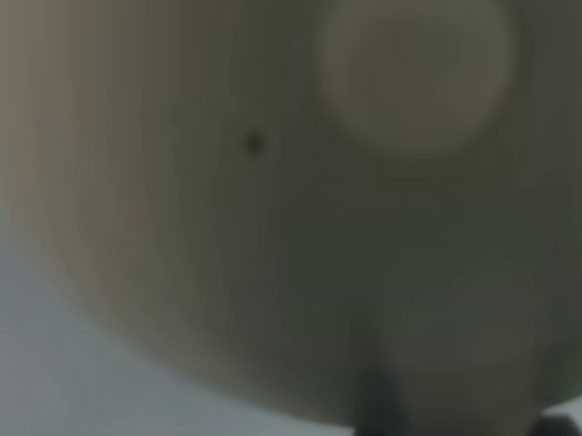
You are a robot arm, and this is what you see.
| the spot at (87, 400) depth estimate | 219 mm. |
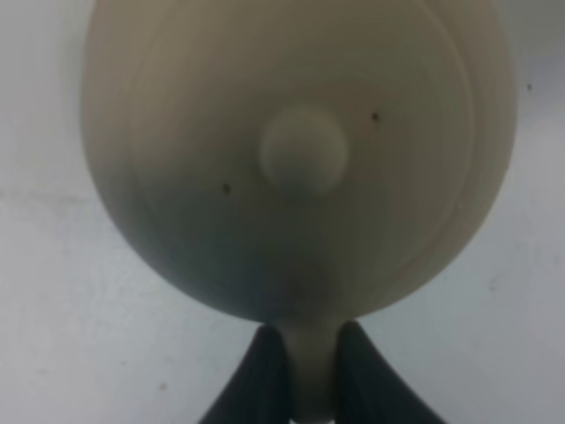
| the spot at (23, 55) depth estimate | 159 mm. |
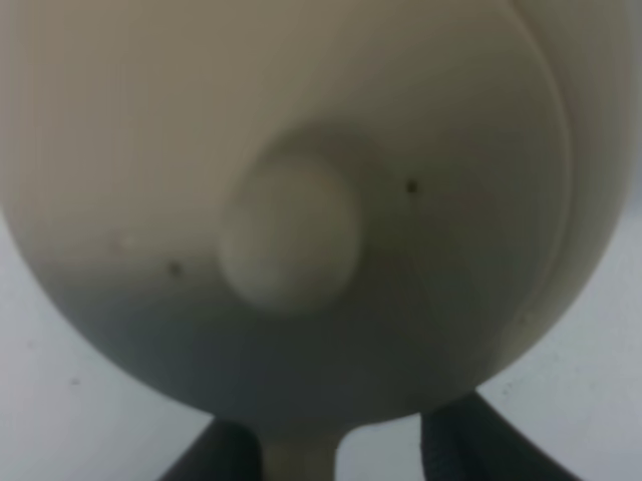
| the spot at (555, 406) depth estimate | 176 mm. |
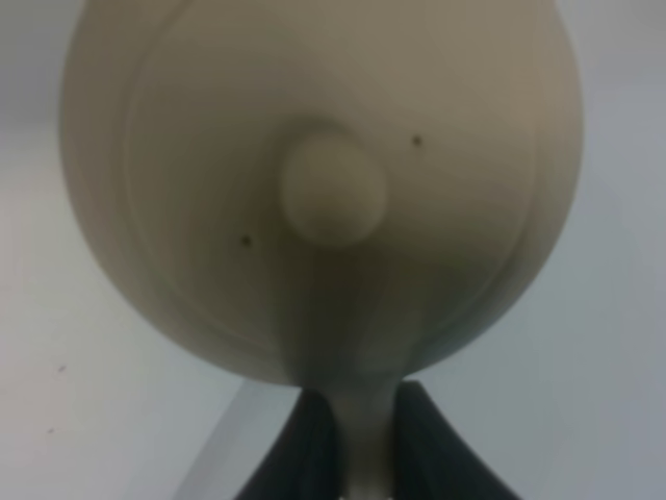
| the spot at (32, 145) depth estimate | 177 mm. |
